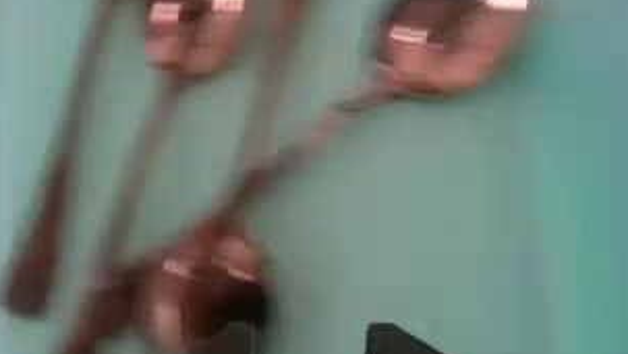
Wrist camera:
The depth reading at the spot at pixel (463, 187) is 0.21 m.
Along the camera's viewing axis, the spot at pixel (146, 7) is 0.22 m out.
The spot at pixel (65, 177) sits 0.21 m from the camera.
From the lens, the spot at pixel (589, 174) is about 0.21 m away.
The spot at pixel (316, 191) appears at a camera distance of 0.21 m.
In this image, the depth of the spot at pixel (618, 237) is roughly 0.20 m.
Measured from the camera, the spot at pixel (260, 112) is 0.22 m away.
